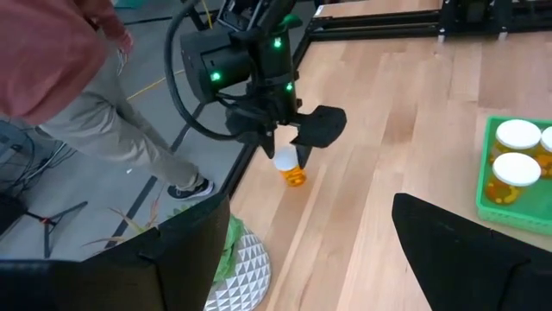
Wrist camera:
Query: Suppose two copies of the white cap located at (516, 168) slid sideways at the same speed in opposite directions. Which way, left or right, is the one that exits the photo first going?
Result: right
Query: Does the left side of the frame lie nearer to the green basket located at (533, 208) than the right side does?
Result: no
